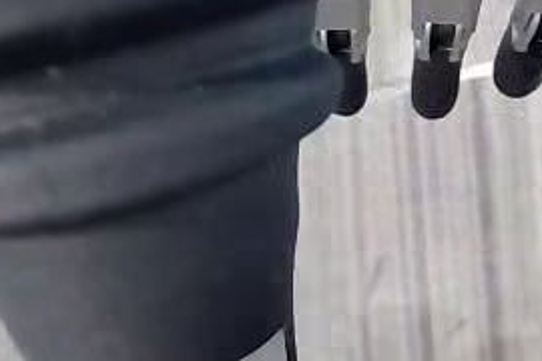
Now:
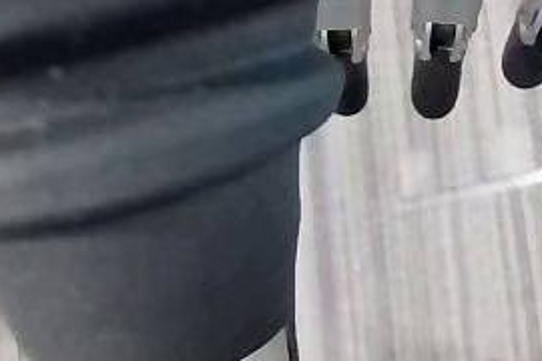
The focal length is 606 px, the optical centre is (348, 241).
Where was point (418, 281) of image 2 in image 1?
[319, 187]
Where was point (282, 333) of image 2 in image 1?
on the gripper
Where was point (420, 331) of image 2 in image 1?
[318, 235]
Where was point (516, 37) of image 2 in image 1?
on the gripper
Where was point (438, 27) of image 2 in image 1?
on the gripper
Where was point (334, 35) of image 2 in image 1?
on the gripper
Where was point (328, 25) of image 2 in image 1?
on the gripper
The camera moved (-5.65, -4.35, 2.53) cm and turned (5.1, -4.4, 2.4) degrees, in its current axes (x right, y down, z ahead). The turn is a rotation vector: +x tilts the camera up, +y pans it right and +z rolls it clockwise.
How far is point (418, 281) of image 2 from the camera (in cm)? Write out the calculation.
Same point in image 1: (319, 187)
Lens distortion: small
Corrected for the turn = (319, 187) rotated by (-5.1, 4.4, -2.4) degrees = (365, 241)
Shift in x = 365 - 418 = -53 px
Pixels from centre = 365 - 348 = 17 px
Depth = (focal length * move right - pixels from centre * move ahead) / shift = (606 * (-5.65) - 17 * 2.53) / (-53) = (-3423.9 - 43.01) / (-53) = -3466.91 / (-53) = 65.4 cm
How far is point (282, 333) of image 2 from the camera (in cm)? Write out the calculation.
Same point in image 1: it moves with the camera, so can't triangulate
Depth by eye ≈ 6.5 cm
